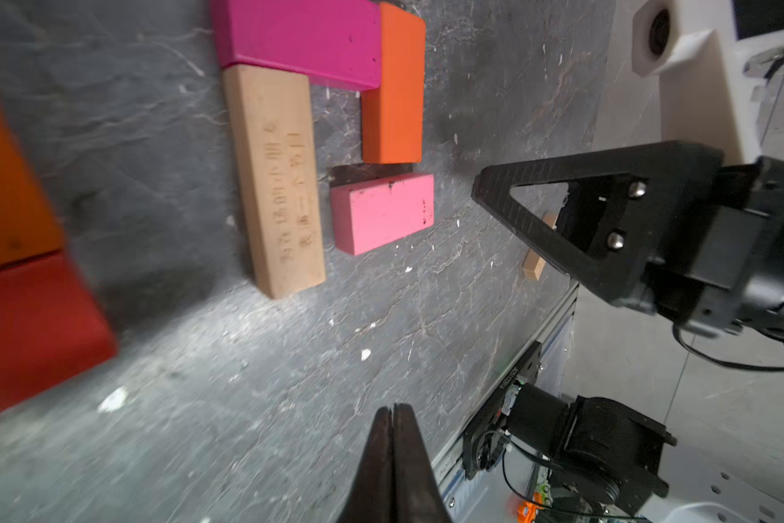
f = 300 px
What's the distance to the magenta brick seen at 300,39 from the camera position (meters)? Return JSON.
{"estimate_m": 0.100}
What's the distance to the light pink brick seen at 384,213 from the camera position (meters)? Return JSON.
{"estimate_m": 0.145}
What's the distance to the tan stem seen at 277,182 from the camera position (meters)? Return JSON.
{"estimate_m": 0.105}
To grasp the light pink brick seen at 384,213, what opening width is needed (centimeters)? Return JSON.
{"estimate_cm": 2.9}
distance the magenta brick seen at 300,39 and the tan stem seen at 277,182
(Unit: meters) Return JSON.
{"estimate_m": 0.044}
